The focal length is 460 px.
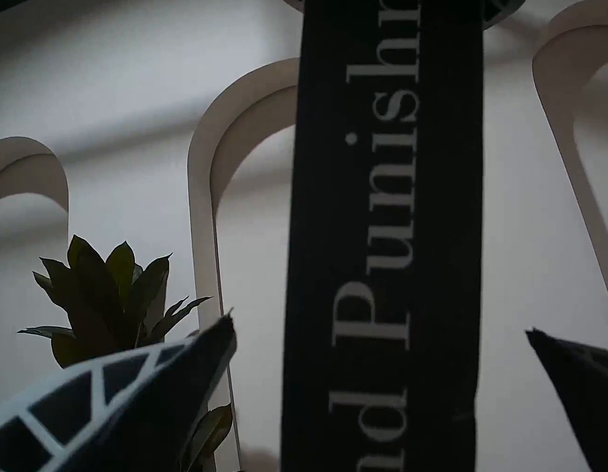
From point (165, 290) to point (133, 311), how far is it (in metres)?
0.222

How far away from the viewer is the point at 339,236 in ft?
0.304

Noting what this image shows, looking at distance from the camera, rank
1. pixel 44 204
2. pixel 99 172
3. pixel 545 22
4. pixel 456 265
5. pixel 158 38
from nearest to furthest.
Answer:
pixel 456 265
pixel 545 22
pixel 99 172
pixel 158 38
pixel 44 204

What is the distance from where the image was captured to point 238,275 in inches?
68.97

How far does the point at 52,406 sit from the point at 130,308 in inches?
53.70

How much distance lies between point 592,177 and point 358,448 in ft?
5.923

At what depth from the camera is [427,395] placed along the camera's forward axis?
8.5cm

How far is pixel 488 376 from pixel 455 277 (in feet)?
4.458

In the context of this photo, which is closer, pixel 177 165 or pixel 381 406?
pixel 381 406

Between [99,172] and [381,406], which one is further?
[99,172]

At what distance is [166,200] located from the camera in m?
1.676

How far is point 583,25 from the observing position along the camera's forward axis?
1.646m

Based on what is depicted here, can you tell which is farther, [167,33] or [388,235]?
[167,33]

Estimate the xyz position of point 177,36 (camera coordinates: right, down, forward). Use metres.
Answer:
(-0.540, -0.818, 1.881)

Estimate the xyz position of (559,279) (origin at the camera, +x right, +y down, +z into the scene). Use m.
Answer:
(0.778, 0.144, 1.291)

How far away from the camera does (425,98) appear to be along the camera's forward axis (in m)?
0.091

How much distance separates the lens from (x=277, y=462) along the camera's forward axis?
155.1 centimetres

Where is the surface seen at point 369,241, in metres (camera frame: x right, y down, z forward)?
(0.013, 0.001, 0.091)

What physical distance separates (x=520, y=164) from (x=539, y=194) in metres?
0.123

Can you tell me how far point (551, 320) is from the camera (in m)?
1.268

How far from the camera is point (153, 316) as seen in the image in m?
1.550

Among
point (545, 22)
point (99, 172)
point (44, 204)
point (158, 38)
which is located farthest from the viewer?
point (44, 204)

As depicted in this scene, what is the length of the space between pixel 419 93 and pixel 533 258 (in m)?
1.417
